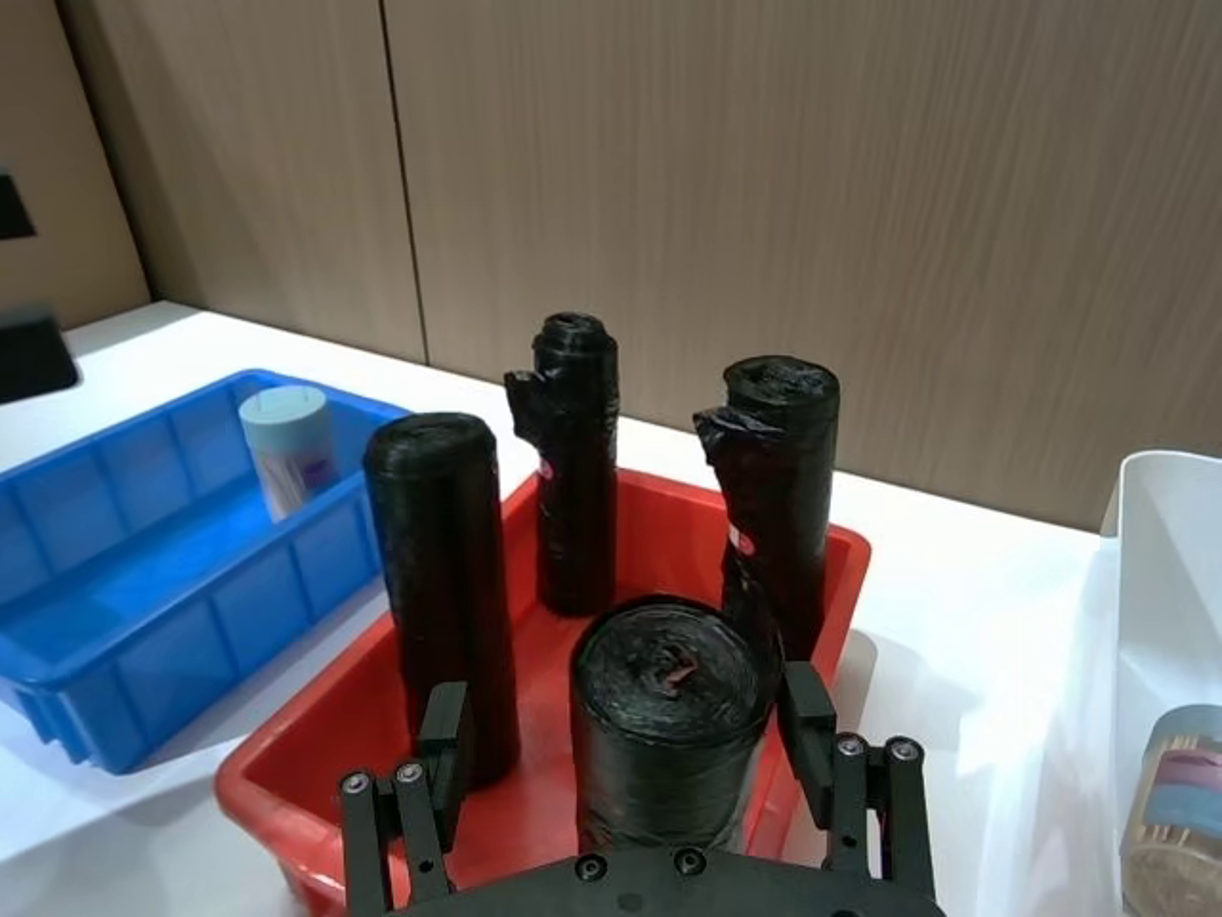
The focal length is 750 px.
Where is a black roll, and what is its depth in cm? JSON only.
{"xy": [669, 726], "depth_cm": 15.3}
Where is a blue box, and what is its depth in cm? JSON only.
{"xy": [117, 574], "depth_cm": 44.0}
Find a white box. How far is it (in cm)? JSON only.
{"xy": [1146, 574], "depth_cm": 36.5}
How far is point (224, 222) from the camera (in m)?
0.743
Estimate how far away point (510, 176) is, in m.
0.570
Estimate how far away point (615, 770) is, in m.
0.159
